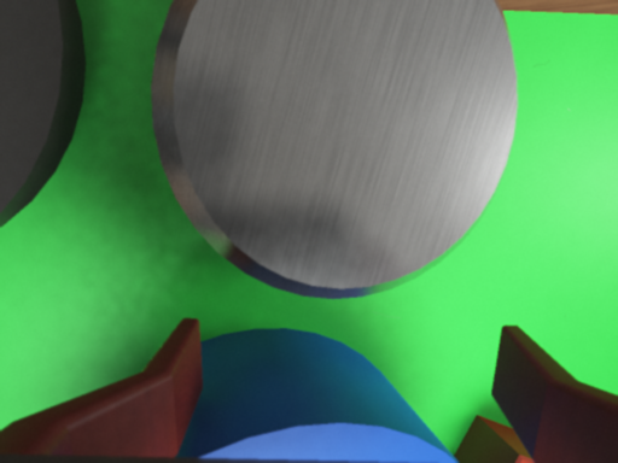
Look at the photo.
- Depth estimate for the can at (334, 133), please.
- approximately 9.3 cm
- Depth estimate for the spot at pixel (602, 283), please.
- approximately 17.2 cm
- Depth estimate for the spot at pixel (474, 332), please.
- approximately 15.9 cm
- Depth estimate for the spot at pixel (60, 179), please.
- approximately 11.2 cm
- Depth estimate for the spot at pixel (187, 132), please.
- approximately 8.5 cm
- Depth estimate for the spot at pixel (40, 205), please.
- approximately 11.2 cm
